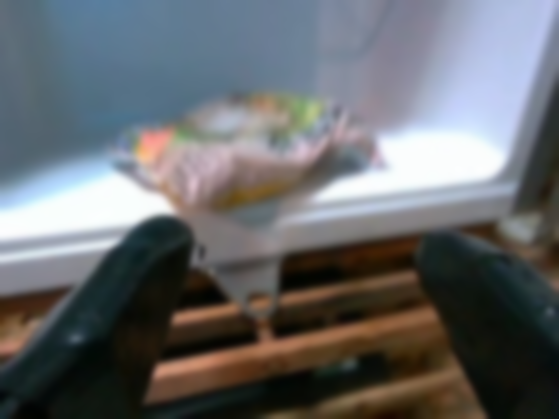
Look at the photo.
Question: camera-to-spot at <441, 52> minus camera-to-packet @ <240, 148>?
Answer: ~2.4 inches

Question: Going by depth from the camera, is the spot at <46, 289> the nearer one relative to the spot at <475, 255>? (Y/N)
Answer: N

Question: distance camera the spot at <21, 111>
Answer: ~12.2 inches

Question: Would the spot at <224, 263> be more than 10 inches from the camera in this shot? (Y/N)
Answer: N

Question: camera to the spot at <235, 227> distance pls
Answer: ~7.6 inches

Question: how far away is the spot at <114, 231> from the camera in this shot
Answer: ~7.3 inches

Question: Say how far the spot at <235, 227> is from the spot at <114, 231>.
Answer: ~2.5 inches

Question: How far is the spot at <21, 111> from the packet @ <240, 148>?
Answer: ~9.5 inches

